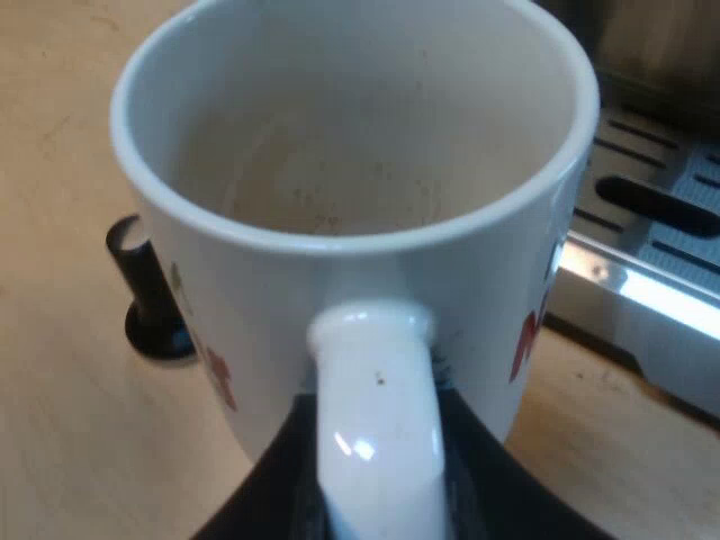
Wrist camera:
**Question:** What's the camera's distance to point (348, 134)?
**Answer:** It's roughly 0.168 m from the lens.

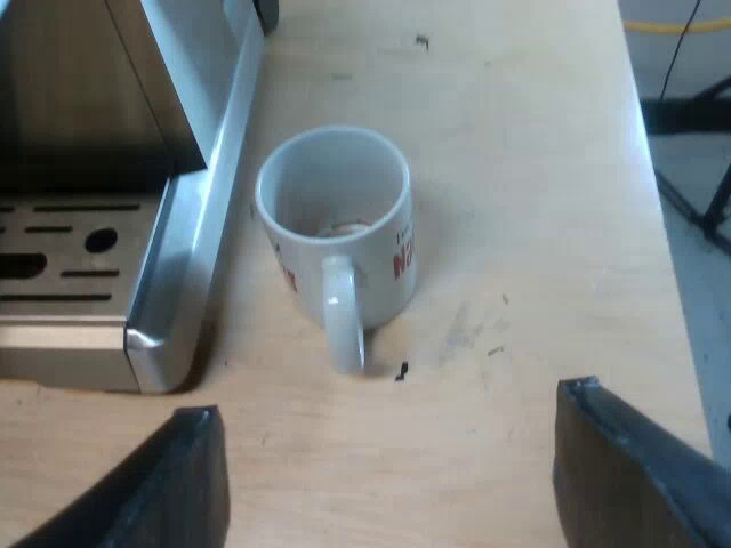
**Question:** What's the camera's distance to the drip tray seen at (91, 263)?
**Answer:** It's roughly 0.395 m from the lens.

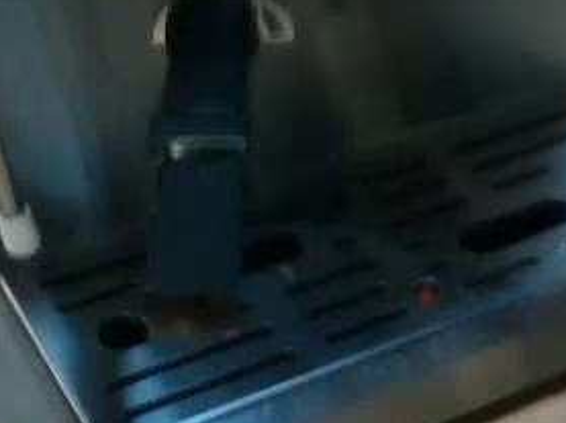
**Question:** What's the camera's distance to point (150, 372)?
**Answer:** It's roughly 0.432 m from the lens.

